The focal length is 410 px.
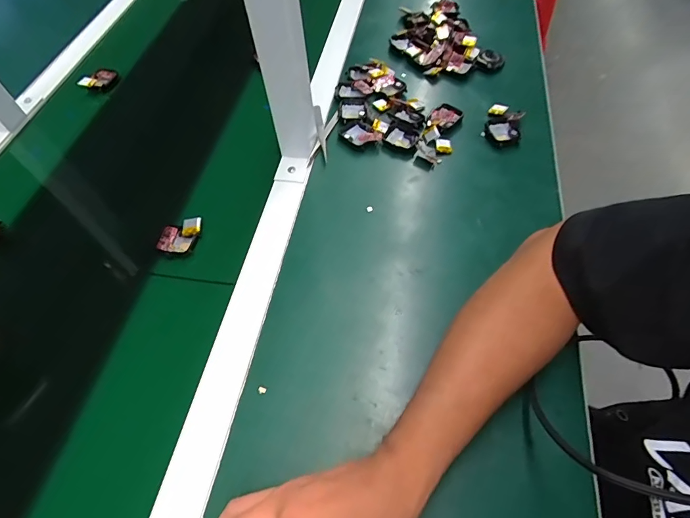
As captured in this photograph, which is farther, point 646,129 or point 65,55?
point 646,129

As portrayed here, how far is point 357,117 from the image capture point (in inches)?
21.30

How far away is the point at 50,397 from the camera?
84.4cm

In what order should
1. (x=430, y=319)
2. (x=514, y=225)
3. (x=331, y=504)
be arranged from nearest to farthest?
1. (x=331, y=504)
2. (x=430, y=319)
3. (x=514, y=225)

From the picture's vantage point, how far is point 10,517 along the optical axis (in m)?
0.772

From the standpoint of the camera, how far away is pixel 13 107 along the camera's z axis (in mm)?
561

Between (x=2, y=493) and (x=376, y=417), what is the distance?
841 mm

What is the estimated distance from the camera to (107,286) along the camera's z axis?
0.914 meters

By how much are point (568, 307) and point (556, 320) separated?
14 millimetres

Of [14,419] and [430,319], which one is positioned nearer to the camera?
[430,319]

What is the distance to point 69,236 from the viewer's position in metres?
0.850

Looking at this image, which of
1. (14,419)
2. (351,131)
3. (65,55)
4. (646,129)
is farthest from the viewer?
(646,129)

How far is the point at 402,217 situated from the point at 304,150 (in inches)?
6.15

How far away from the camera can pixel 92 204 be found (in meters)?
0.718

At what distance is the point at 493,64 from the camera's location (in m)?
0.582

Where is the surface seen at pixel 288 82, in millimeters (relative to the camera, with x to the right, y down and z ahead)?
(-61, -192, 441)

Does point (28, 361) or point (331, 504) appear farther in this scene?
point (28, 361)

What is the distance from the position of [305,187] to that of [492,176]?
225 millimetres

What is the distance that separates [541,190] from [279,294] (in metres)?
0.327

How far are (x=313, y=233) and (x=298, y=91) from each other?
161 millimetres

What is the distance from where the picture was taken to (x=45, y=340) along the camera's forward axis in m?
0.854

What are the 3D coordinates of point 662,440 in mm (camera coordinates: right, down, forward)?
(208, 119, 266)

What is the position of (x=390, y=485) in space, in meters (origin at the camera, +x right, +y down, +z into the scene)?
(0.029, 0.146, 0.262)
